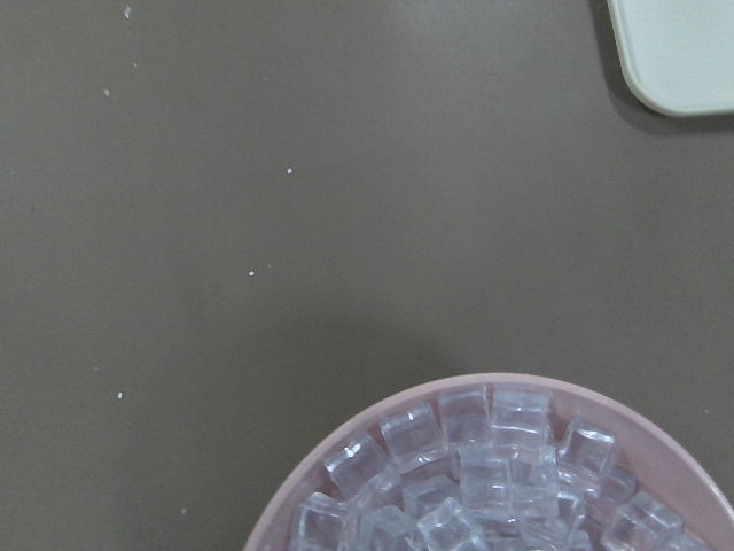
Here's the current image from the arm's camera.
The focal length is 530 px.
Checking: how far is the spot at pixel column 18, row 338 from my camera right now in m? That's 0.285 metres.
Report the depth value at the spot at pixel column 392, row 400. Use m. The camera is 0.200 metres from the spot at pixel column 392, row 400.
Tell me the distance from the viewpoint to the spot at pixel column 25, row 383. Use m. Close to 0.281 metres.
the depth at the spot at pixel column 283, row 319 in m? It's roughly 0.295 metres from the lens.
Tell me the distance from the viewpoint to the spot at pixel column 76, row 270. Use m. It's 0.293 metres away.
What is the depth value of the spot at pixel column 536, row 63 in m? Approximately 0.330 metres.
Is the spot at pixel column 112, row 76 out past 0.7 metres from the camera? nope
Q: distance between the spot at pixel column 536, row 63 and the spot at pixel column 18, row 338 in m? I'd say 0.338 metres.
